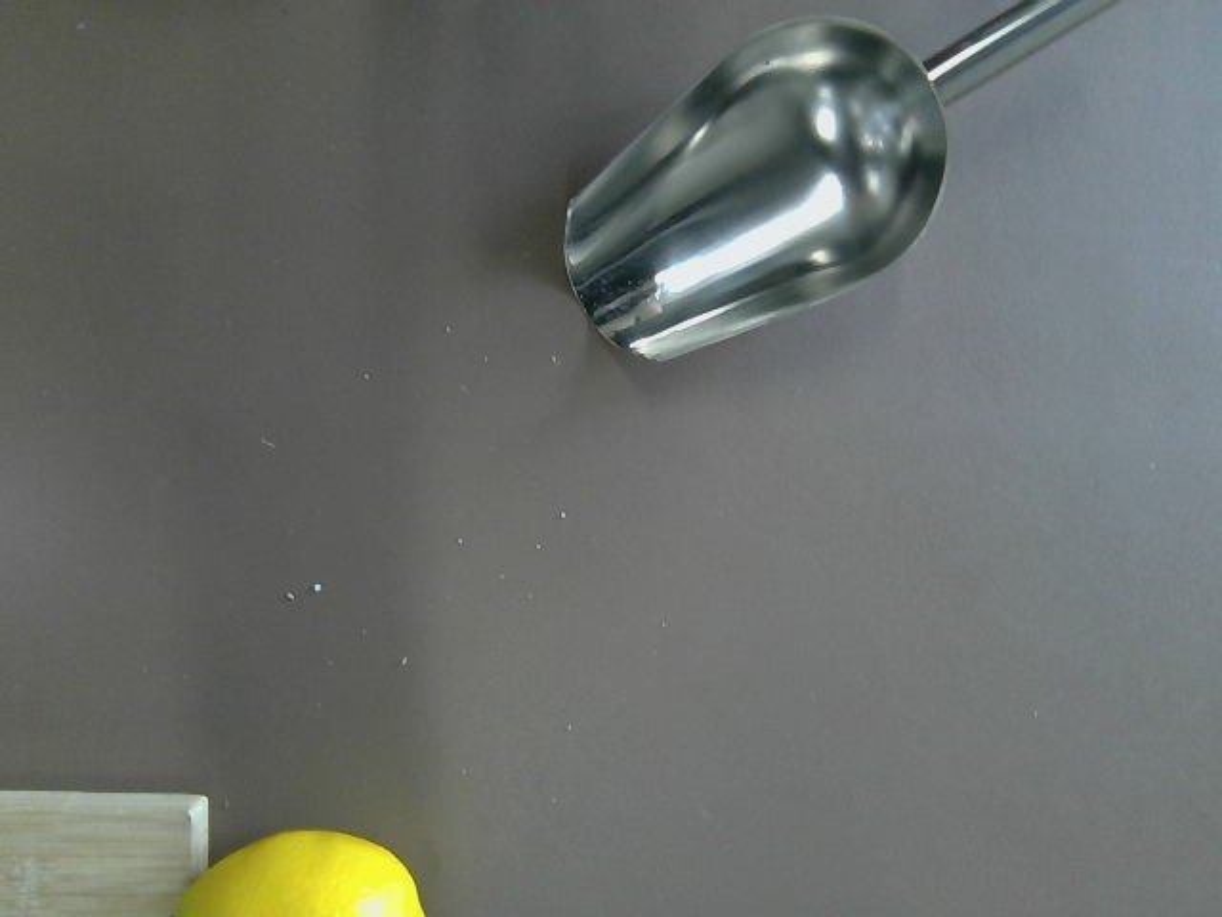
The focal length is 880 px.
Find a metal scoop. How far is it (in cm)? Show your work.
Pixel: (787, 180)
Endpoints: (748, 42), (917, 234)
Size in the image = sqrt((917 - 748)^2 + (234 - 42)^2) = 256 px
Real size ≈ 9.4 cm
Depth = focal length * real size / size in the image = 880 * 9.4 / 256 = 32.3 cm
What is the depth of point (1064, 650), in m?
0.38
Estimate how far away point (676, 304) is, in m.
0.35
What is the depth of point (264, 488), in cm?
35.4
